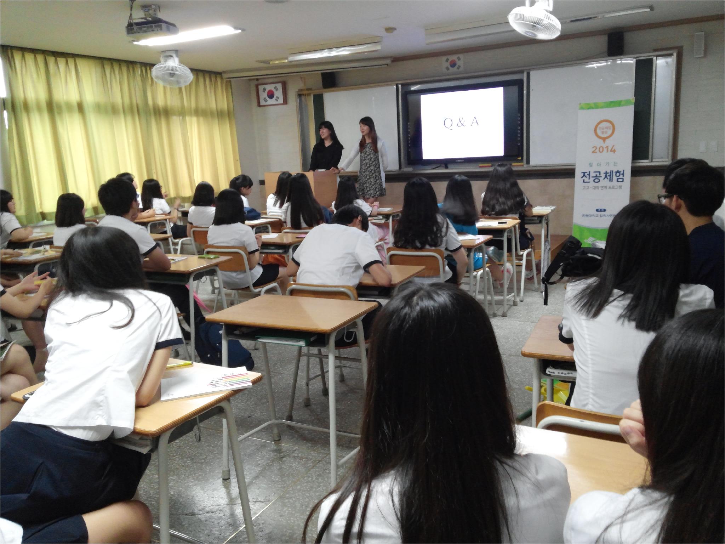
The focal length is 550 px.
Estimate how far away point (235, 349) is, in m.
2.871
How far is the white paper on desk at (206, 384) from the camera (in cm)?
184.9
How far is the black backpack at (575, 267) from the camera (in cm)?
201.2
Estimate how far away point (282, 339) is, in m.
2.309
